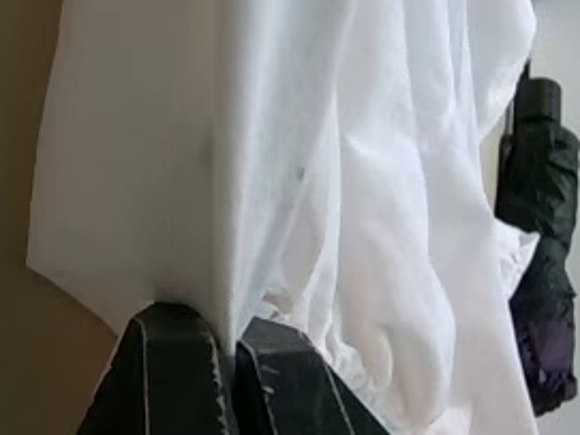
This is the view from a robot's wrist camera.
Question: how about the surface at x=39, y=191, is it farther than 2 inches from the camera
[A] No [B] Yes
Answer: [B]

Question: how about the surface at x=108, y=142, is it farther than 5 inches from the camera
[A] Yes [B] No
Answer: [B]

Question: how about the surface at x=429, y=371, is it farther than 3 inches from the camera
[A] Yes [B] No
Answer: [A]

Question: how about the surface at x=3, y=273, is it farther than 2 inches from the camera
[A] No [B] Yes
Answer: [B]

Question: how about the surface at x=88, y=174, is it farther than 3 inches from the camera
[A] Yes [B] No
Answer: [A]

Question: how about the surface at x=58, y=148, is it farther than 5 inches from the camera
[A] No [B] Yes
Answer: [A]

